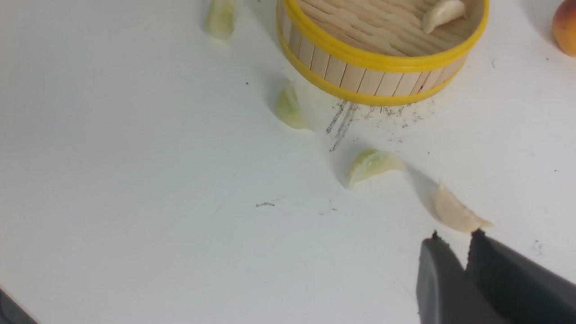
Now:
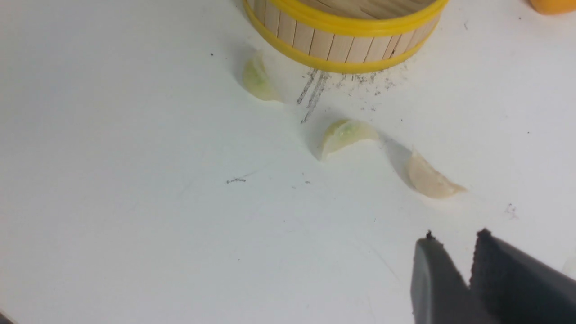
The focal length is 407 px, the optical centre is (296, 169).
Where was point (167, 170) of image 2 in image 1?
[200, 191]
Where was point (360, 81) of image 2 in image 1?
[388, 113]
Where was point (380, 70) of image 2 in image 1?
[408, 104]
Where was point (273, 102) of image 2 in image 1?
[304, 131]
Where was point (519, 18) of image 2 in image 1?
[546, 58]
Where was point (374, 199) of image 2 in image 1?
[400, 229]
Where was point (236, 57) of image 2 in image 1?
[269, 87]
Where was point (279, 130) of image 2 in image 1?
[308, 157]
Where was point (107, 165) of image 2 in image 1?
[144, 184]
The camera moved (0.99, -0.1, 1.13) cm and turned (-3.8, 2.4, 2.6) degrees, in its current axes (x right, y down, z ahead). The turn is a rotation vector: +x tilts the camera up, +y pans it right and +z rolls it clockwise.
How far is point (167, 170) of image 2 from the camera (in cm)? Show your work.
Same point in image 1: (200, 191)
Lens distortion: small
Without the rotation = (200, 191) rotated by (3.8, -2.4, -2.6) degrees = (182, 169)
Disparity in x = 182 - 167 = 15 px
Pixels from centre = 182 - 296 = -114 px
Depth = (focal length * move right - pixels from centre * move ahead) / disparity = (407 * 0.99 - (-114) * 1.13) / 15 = (402.93 - (-128.82)) / 15 = 531.75 / 15 = 35.5 cm
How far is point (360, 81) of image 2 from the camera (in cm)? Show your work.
Same point in image 1: (388, 113)
Lens distortion: small
Without the rotation = (388, 113) rotated by (3.8, -2.4, -2.6) degrees = (368, 82)
Disparity in x = 368 - 360 = 8 px, too small to triangulate
Depth by eye ~ 42.1 cm
